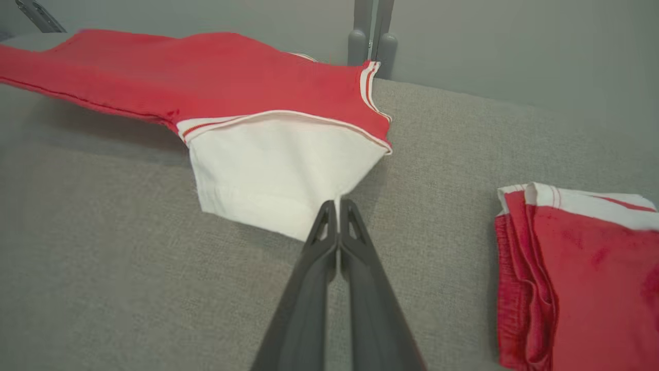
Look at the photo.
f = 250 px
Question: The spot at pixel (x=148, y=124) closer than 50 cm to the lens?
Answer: yes

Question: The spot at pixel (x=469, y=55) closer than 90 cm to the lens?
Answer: yes

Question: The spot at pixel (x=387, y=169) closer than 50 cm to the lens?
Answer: yes

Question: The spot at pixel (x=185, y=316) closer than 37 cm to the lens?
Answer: yes

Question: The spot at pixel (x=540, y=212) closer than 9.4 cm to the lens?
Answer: no

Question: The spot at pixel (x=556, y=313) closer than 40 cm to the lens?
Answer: yes

